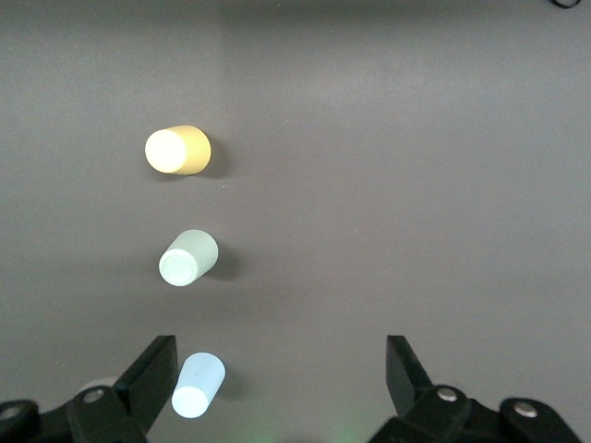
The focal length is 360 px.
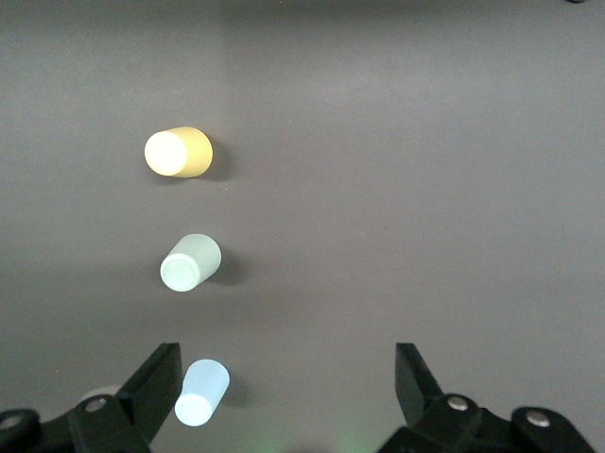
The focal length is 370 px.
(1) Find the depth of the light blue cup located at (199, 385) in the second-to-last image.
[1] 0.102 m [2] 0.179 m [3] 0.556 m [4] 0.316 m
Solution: 3
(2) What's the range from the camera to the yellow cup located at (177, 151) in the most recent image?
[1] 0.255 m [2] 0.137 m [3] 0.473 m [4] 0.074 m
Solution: 3
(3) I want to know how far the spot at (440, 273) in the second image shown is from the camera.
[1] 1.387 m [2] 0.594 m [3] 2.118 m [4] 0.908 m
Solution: 2
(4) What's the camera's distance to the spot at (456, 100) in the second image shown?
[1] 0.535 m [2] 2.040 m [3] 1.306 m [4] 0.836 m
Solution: 1
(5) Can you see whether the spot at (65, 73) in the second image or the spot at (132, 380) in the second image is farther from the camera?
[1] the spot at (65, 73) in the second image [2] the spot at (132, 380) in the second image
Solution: 1
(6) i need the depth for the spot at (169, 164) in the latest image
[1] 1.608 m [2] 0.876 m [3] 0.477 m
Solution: 3
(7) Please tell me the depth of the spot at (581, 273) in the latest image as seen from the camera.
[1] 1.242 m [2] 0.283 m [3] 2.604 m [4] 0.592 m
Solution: 4
